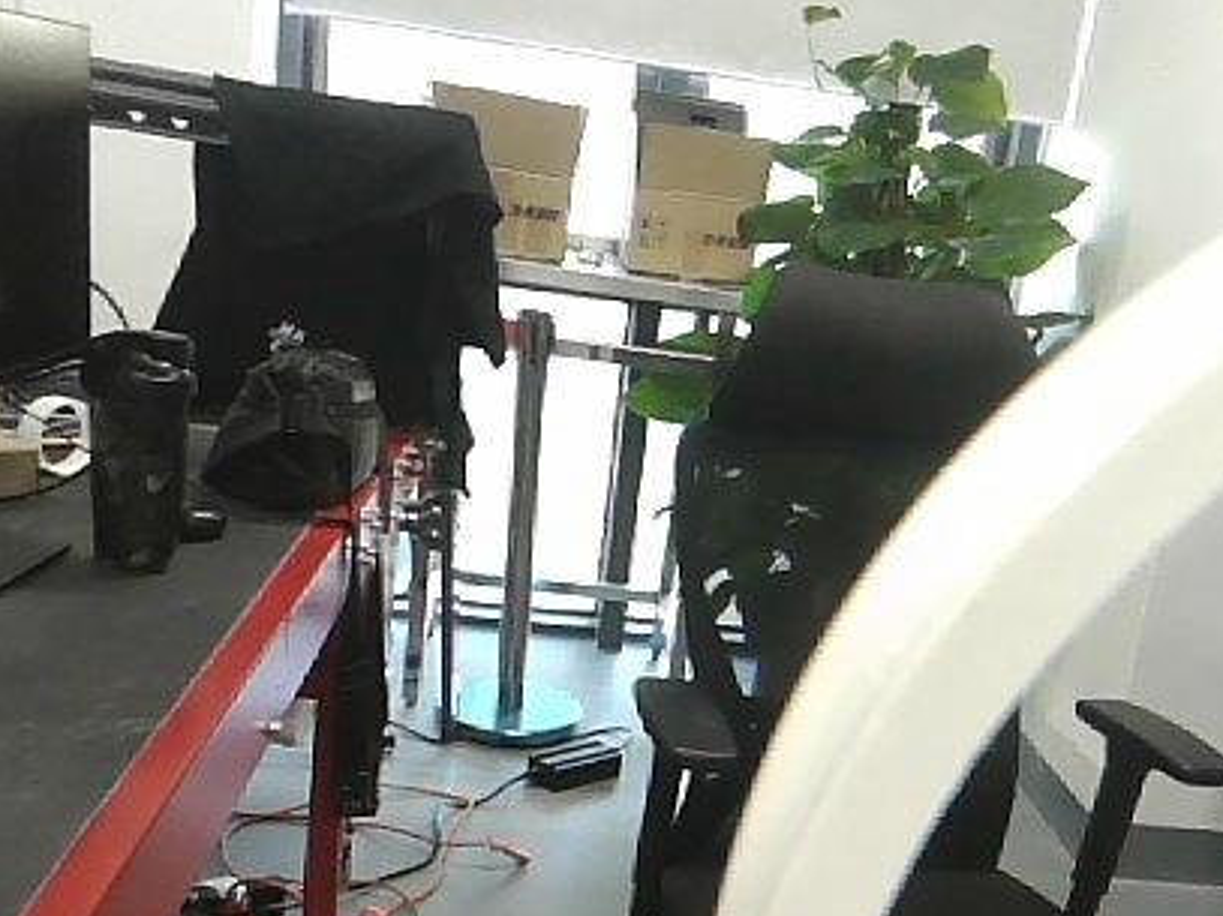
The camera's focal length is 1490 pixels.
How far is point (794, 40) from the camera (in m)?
3.131
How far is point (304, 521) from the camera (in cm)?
160.4
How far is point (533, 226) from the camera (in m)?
2.875
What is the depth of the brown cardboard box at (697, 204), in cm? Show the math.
Physical span: about 28.6 cm
Opposite edges: (687, 278), (708, 129)
Span in pixels = sqrt((708 - 687)^2 + (278 - 129)^2) = 150 px
Distance = focal length * physical span / span in pixels = 1490 * 28.6 / 150 = 284.1 cm
